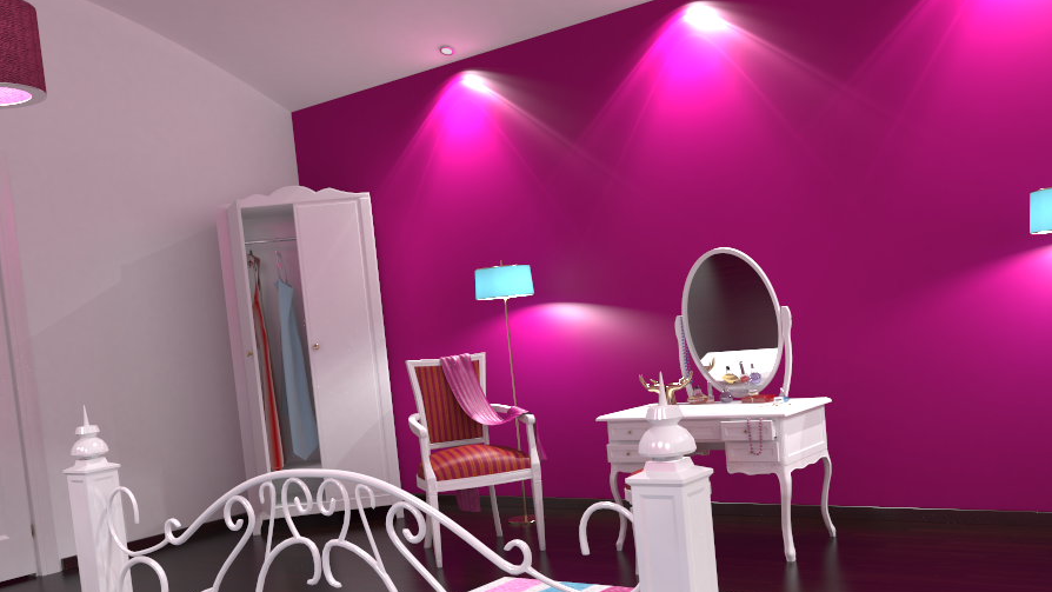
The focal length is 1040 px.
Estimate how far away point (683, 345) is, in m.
4.740
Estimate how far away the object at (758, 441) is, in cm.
403.4
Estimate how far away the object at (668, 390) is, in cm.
472.7
